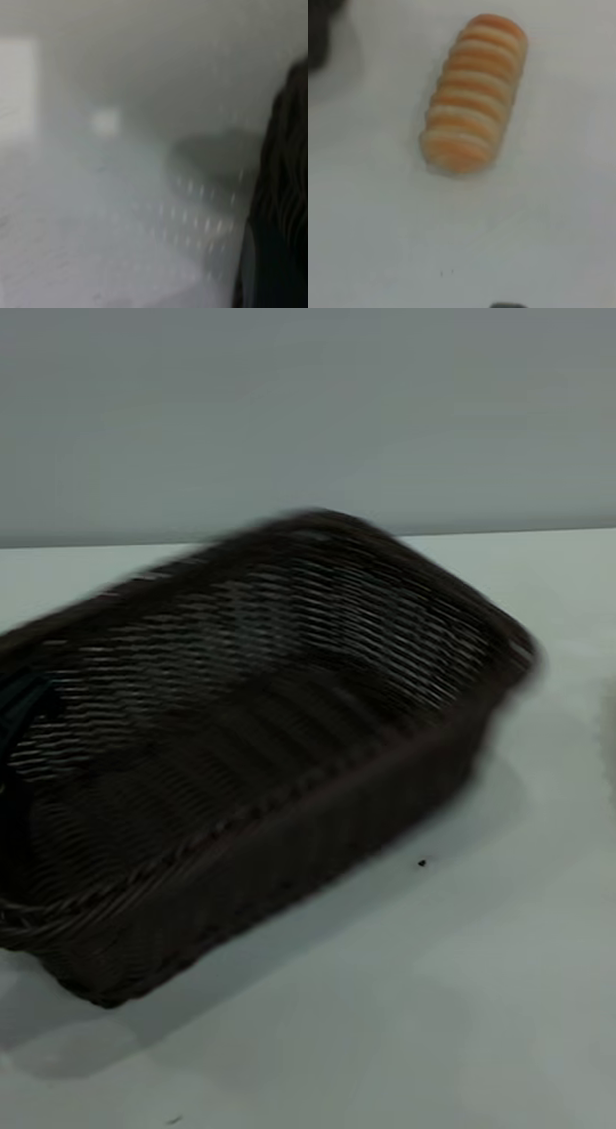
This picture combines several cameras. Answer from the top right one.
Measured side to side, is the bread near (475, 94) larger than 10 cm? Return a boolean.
false

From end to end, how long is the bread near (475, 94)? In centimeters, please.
13.5 cm

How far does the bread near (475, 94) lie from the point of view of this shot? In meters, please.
0.486 m

